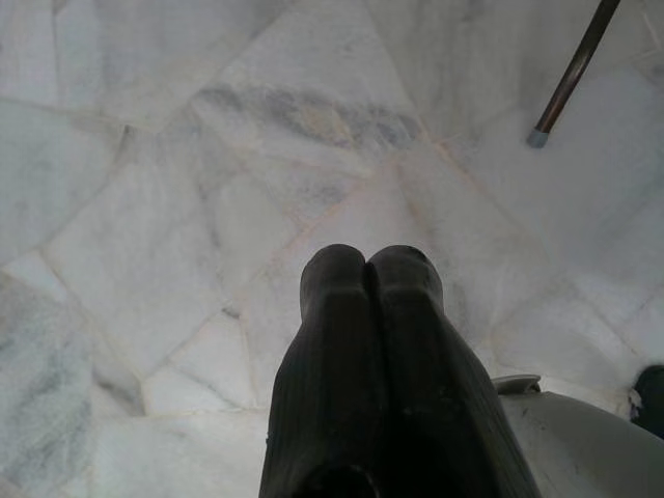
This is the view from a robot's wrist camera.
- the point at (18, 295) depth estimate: 75 cm
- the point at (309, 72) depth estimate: 68 cm
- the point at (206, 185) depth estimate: 70 cm
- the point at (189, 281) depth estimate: 70 cm
